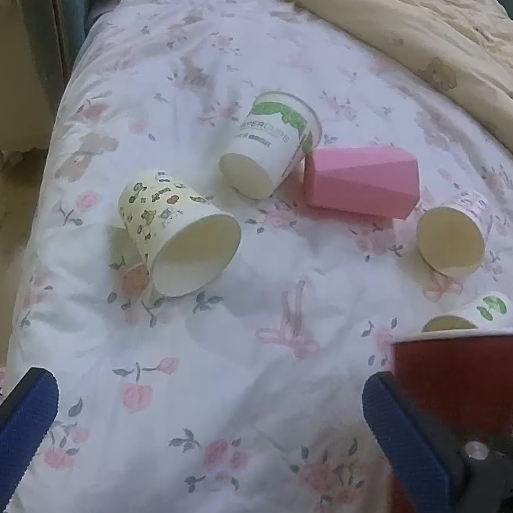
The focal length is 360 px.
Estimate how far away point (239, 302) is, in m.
0.262
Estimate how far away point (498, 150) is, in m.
0.382
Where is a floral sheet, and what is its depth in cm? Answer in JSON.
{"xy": [208, 468], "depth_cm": 19.4}
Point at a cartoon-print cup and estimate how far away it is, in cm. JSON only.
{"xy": [179, 230], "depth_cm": 20.8}
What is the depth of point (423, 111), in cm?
42.6
